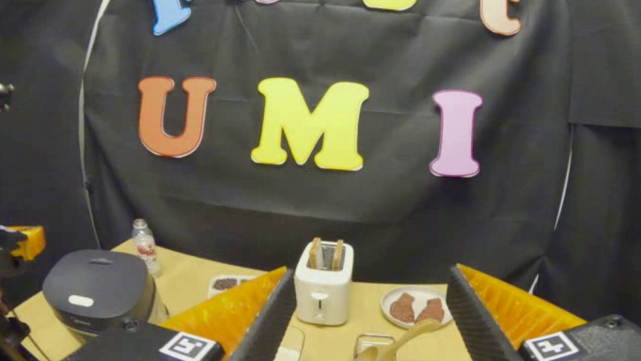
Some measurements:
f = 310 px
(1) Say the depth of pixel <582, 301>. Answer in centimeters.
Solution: approx. 63.3 cm
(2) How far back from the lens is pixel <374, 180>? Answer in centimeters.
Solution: approx. 92.9 cm
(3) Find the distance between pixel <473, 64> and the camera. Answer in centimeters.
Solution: approx. 84.1 cm
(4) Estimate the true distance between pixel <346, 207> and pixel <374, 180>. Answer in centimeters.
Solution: approx. 13.1 cm
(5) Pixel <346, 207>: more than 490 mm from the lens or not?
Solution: yes
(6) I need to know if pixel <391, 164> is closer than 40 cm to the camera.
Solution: no
